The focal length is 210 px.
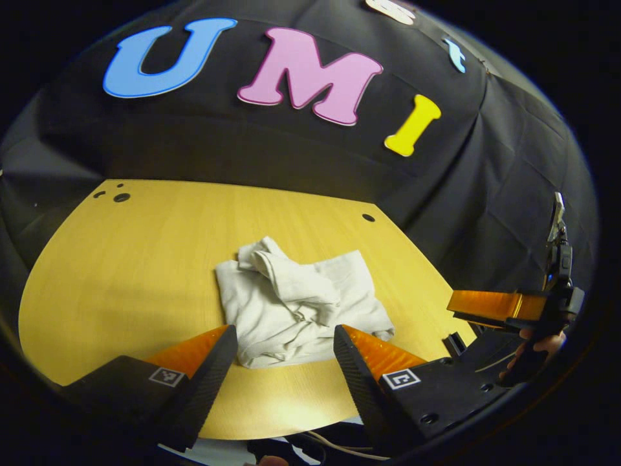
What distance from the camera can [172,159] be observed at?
1.431 feet

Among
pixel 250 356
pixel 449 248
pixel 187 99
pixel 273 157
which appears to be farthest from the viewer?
pixel 449 248

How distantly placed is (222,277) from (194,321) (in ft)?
0.32

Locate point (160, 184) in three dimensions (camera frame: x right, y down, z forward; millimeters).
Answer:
(-488, -189, 535)

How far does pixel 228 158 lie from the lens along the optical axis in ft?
1.65

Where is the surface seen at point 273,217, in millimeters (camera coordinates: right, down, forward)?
(-102, -51, 572)

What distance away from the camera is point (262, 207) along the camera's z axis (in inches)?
23.58

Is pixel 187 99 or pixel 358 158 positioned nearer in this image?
pixel 187 99

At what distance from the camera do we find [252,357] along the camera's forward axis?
20.6cm

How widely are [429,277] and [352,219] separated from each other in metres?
0.35

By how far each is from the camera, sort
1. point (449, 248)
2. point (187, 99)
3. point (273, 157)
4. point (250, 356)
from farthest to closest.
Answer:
point (449, 248), point (273, 157), point (187, 99), point (250, 356)

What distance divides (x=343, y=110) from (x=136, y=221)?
606 mm

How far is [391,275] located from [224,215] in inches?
18.79

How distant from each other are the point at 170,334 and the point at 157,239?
243mm

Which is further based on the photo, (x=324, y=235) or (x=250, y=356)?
(x=324, y=235)

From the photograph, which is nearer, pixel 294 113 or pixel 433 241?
pixel 294 113

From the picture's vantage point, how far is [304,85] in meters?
0.36

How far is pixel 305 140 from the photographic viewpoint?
1.677 feet

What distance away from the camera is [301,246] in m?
0.50

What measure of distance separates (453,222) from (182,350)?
3.375ft

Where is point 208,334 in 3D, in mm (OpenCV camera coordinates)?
(-66, 77, 110)

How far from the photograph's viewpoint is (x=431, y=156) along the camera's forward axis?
676mm

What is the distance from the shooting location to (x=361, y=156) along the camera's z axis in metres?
0.61
